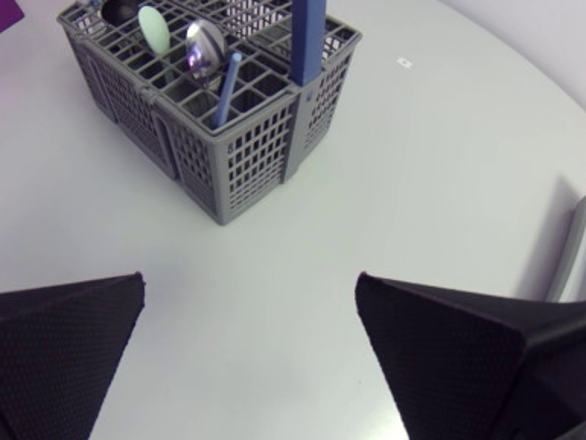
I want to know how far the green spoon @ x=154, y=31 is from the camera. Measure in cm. ~18.0 centimetres
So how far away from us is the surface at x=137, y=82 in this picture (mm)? ~180 millimetres
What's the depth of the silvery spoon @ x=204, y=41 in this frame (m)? ~0.161 metres
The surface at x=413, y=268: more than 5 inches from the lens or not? Yes
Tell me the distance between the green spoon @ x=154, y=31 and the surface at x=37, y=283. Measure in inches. ~8.8 inches
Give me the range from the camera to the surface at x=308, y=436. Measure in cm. ~21.6 centimetres
